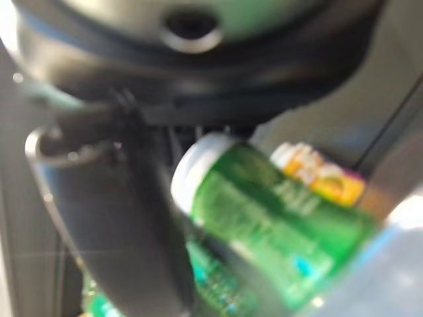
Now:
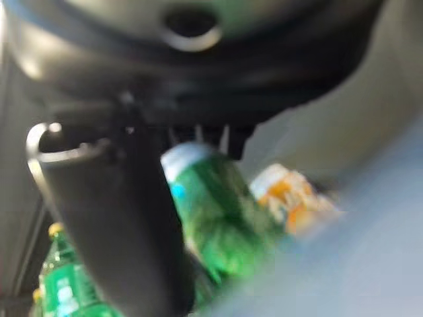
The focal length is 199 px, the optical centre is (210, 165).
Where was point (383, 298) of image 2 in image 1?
out of view
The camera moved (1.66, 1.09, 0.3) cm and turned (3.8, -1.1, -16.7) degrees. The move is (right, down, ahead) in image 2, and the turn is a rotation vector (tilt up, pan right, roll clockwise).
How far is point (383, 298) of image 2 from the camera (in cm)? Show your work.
Same point in image 1: out of view, so can't triangulate
Depth by eye ≈ 4.8 cm
